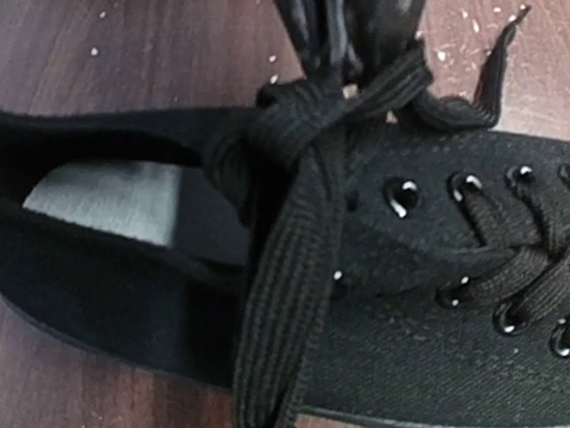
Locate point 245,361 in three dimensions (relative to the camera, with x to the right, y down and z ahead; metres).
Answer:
(-0.006, 0.024, 0.072)

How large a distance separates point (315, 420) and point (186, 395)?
0.040 metres

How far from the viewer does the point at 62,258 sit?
0.098 metres

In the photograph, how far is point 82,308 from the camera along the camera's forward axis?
0.103 meters

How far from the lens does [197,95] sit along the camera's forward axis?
0.551 feet

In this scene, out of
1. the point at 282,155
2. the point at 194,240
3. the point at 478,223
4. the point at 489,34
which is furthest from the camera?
the point at 489,34

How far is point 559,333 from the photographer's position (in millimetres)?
94

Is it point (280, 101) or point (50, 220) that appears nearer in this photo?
point (280, 101)

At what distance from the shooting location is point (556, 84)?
16.0 centimetres

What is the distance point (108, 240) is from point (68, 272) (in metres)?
0.015

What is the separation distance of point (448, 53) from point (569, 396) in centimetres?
12.9

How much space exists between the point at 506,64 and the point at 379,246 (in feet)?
0.408

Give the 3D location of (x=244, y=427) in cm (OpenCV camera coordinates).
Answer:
(-0.7, 3.7, 7.5)

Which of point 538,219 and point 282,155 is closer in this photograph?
point 282,155

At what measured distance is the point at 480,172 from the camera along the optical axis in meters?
0.101

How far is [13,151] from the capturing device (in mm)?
113

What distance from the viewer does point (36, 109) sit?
172 mm

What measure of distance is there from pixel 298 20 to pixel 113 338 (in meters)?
0.082

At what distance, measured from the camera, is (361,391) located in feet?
0.328

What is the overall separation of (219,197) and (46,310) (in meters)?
0.055

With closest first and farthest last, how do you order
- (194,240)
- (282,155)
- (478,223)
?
(282,155), (478,223), (194,240)

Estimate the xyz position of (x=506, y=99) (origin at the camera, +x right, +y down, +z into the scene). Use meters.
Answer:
(0.083, -0.042, 0.159)
